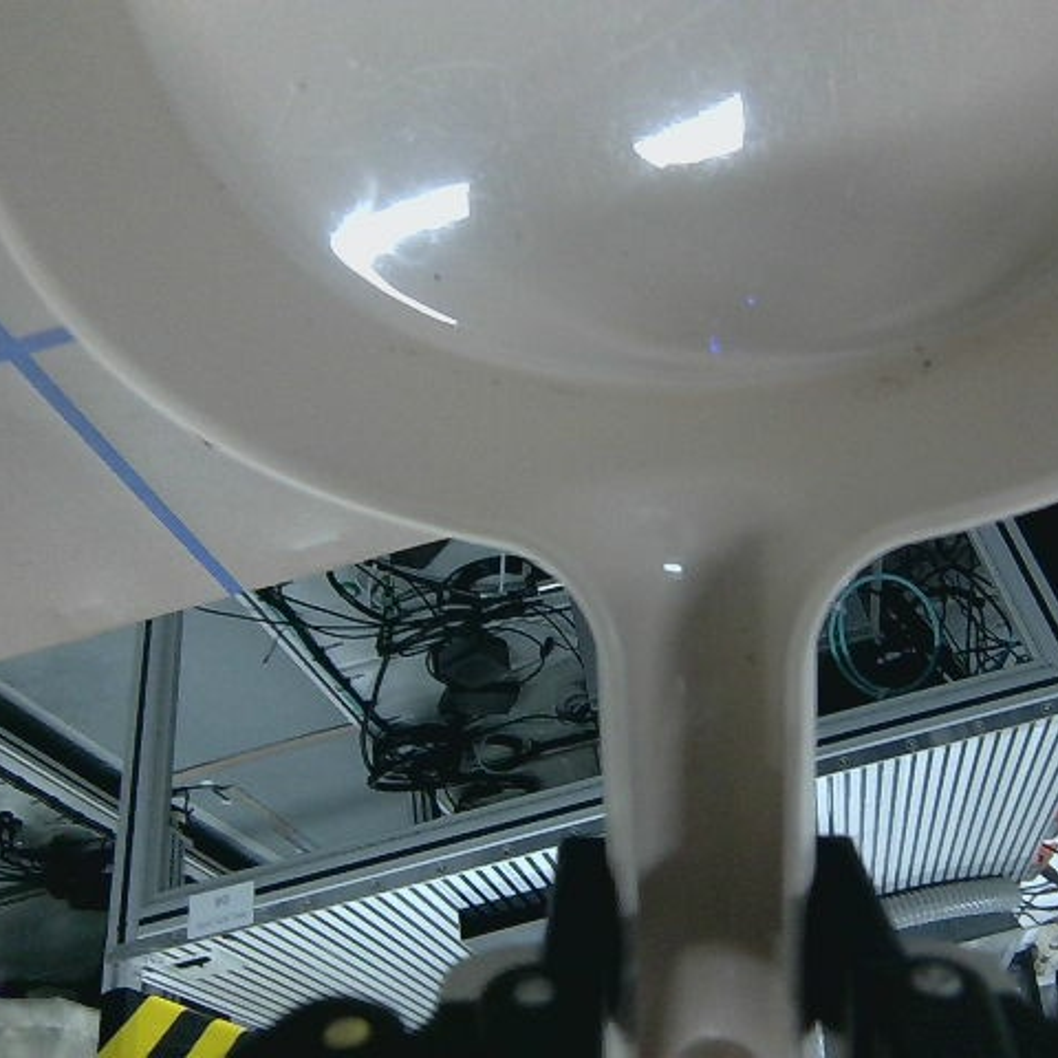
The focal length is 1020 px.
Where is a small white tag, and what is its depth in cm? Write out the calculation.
Position in the image: (223, 909)
Endpoints: (188, 918), (252, 902)
Size in pixels = sqrt((252 - 188)^2 + (918 - 902)^2) = 66 px
True size ≈ 7.9 cm
Distance from the camera = focal length * true size / size in pixels = 1020 * 7.9 / 66 = 122.1 cm
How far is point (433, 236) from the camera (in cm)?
18.4
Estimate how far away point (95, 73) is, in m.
0.15
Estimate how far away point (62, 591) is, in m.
0.64
